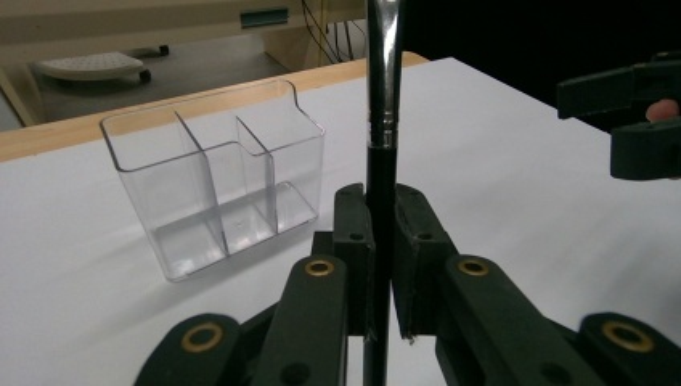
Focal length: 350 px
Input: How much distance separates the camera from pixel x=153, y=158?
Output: about 23.7 cm
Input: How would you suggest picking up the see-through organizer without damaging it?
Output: Grip one of its walls gently, since hard squeezing could crack the thin clear plastic.
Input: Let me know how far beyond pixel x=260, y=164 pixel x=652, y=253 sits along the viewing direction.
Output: about 7.6 cm
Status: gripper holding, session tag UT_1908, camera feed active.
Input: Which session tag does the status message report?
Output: UT_1908
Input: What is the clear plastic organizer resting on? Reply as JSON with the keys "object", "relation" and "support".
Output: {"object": "clear plastic organizer", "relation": "on", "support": "white tabletop surface"}
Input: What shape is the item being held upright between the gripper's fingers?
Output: It is long, thin and rod-like.
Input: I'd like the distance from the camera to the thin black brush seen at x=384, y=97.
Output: about 7.3 cm
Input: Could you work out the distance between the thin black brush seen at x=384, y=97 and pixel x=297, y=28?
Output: about 184.5 cm
